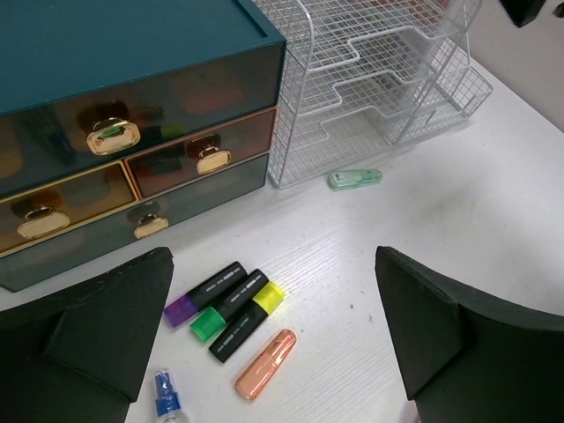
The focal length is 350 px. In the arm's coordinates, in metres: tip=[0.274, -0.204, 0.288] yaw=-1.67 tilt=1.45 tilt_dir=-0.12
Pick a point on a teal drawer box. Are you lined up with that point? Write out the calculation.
Teal drawer box: pixel (57, 255)
Spot straight below the gripper: (249, 361)
Gap right in the image ≈ -0.212 m
Gap up in the image ≈ 0.095 m
Image right, in the arm's axes = (cos(yaw), sin(yaw)) = (cos(-1.67), sin(-1.67)) = (-0.099, -0.995)
Image up, in the arm's axes = (-sin(yaw), cos(yaw)) = (0.995, -0.099)
Move = gap right × image right + gap up × image up = -0.212 × (-0.099, -0.995) + 0.095 × (0.995, -0.099) = (0.116, 0.202) m
Target = tip + move = (0.274, -0.204) + (0.116, 0.202) = (0.390, -0.002) m
Distance to move = √(0.116² + 0.202²) = 0.233 m
Lined up (within 0.02 m)? 0.233 ≥ 0.02, so no
